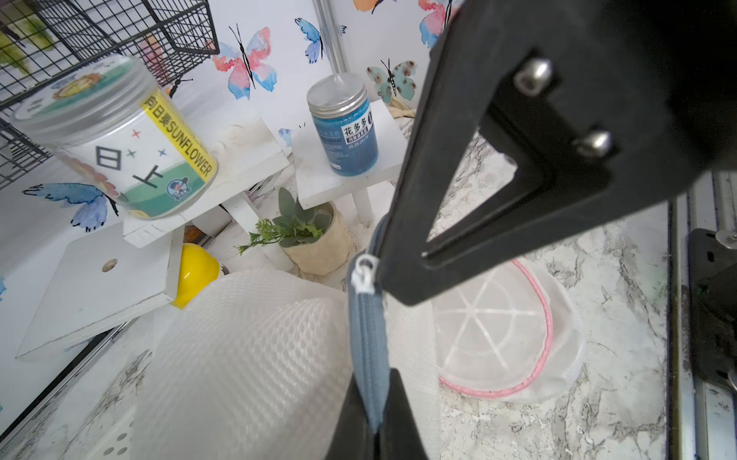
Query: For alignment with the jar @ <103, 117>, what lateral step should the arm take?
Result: My estimate is 0.170 m left.
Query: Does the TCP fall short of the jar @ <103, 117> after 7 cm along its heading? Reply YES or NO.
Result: YES.
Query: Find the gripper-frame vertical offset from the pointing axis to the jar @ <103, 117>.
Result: You'd move 0.076 m up.
